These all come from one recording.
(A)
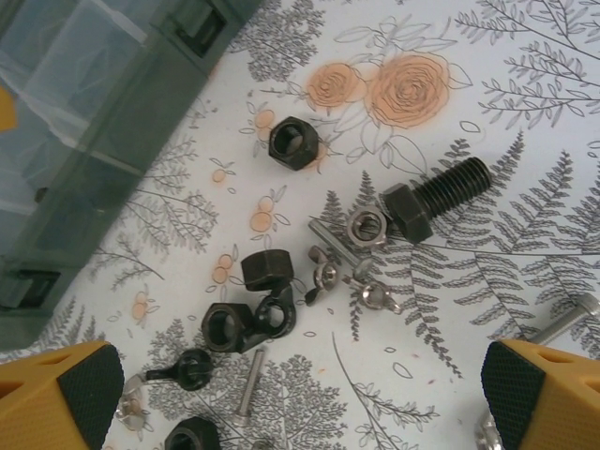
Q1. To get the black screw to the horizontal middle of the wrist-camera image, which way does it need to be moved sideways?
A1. left

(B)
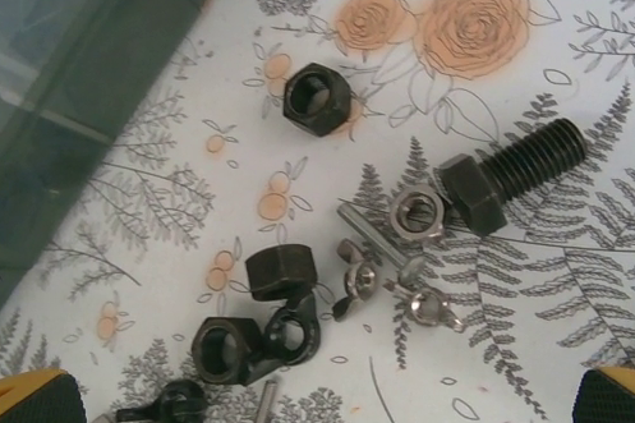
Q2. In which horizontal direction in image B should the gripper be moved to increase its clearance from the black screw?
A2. left

